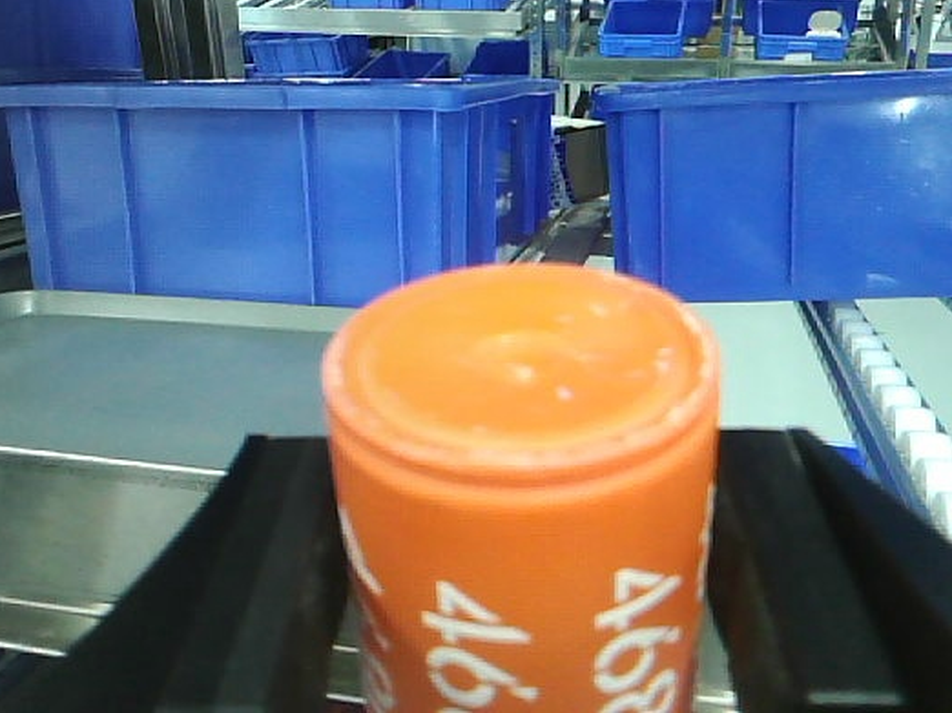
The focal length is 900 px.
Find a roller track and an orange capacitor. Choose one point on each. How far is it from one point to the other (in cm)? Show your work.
Roller track: at (916, 422), depth ≈ 50.3 cm
Orange capacitor: at (522, 387), depth ≈ 9.1 cm
Gap across the image ≈ 23.7 cm
Depth gap = 50.3 − 9.1 = 41.2 cm
Straight-line distance = √(gap across the image² + depth gap²) = √(23.7² + 41.2²) = 47.5 cm
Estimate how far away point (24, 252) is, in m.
0.832
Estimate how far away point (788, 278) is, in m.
0.726
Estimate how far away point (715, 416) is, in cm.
9.4
